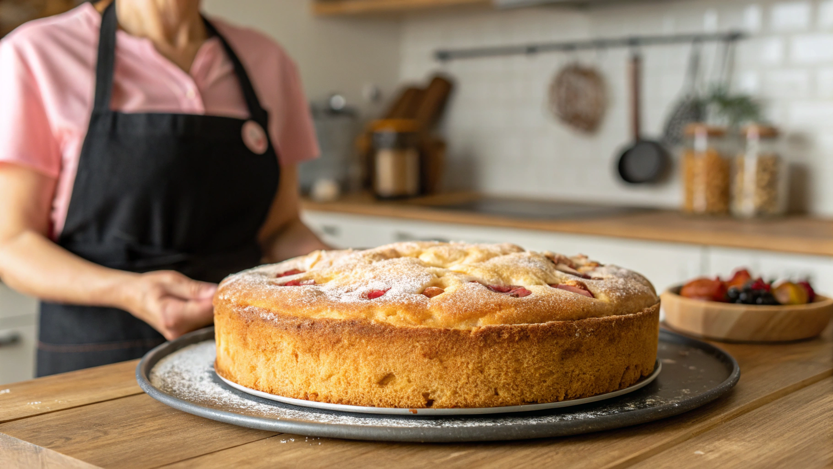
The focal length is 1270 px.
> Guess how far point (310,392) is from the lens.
It's 75.9 cm away.
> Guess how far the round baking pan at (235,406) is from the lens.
It's 75.1 cm away.
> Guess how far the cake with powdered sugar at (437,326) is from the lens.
It's 74.4 cm away.
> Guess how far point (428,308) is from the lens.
It's 75.1 cm away.
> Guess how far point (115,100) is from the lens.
It's 111.8 cm away.
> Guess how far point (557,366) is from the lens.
It's 75.0 cm away.
